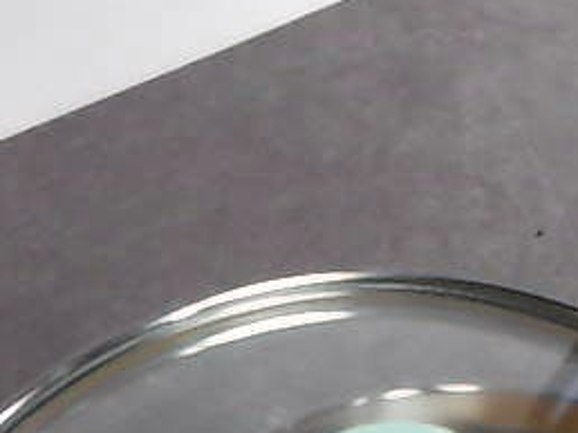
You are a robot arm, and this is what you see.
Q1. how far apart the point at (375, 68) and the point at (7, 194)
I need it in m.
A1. Close to 0.261 m.

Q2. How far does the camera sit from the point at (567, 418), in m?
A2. I'd estimate 0.174 m.

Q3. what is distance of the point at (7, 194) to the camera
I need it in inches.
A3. 23.1 in.

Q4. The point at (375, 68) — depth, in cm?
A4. 70.5 cm or so.

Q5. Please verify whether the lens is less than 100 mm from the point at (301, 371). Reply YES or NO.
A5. NO.

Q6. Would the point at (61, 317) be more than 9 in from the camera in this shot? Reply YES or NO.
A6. YES.

